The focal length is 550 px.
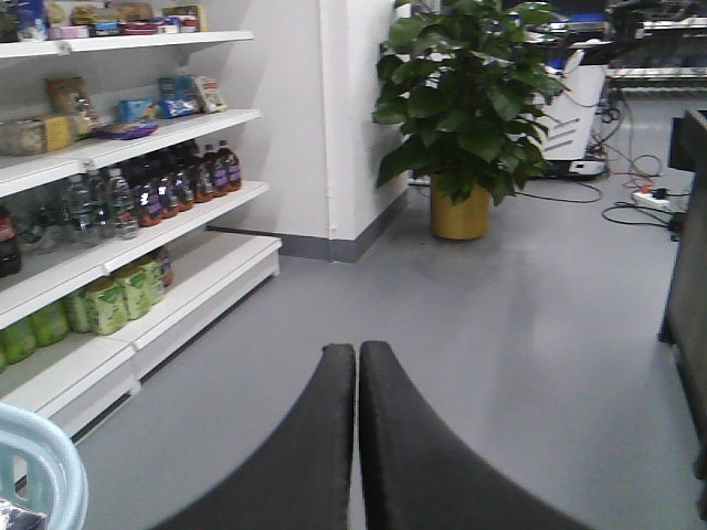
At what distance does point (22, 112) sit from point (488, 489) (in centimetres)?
197.3

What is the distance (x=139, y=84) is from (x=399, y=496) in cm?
233.3

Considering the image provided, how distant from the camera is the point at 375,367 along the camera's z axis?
0.341 feet

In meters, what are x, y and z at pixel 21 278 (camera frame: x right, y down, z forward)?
(-0.905, 0.086, 1.514)

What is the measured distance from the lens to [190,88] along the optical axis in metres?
2.195

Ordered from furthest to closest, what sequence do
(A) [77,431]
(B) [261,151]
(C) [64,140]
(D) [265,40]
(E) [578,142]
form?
(E) [578,142]
(B) [261,151]
(D) [265,40]
(C) [64,140]
(A) [77,431]

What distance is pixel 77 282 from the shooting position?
60.04 inches

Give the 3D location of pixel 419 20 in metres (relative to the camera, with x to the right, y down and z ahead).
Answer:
(0.294, -0.985, 2.372)

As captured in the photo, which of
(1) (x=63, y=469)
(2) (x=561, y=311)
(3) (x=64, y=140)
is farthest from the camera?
(2) (x=561, y=311)

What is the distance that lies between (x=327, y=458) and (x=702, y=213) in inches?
69.92

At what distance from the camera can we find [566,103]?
3464 millimetres

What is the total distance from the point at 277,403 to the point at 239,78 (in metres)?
1.476

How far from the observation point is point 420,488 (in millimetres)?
66

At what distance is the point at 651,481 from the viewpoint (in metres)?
1.301

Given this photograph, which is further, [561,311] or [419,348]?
[561,311]

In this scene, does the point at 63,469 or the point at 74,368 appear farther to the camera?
the point at 74,368

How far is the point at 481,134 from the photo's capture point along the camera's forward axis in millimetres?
2375

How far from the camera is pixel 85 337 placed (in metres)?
1.700

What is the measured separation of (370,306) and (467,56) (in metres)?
1.197

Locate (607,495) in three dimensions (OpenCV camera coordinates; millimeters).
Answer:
(537, 521, 1154)

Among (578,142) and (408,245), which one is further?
(578,142)

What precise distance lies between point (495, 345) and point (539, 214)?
1.424 metres

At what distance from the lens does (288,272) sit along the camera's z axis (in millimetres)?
2484
